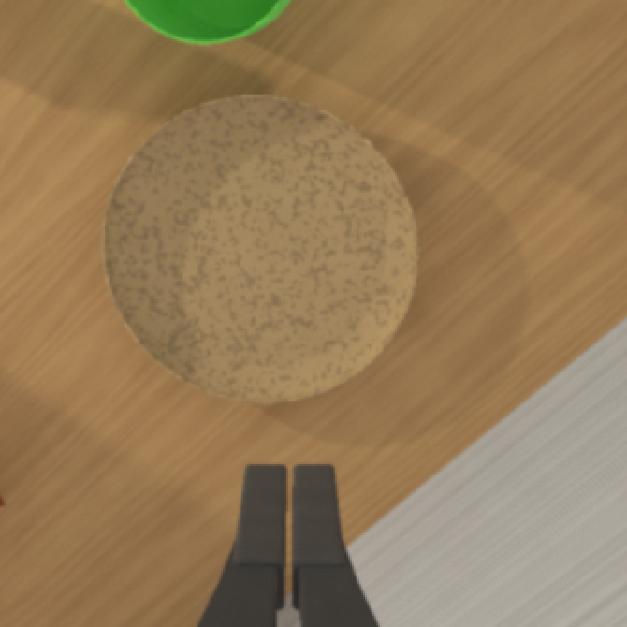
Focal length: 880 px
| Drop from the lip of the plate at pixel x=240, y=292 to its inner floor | 0.015 m |
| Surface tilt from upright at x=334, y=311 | 90° |
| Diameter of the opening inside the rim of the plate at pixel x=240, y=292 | 0.177 m |
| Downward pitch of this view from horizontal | 71° |
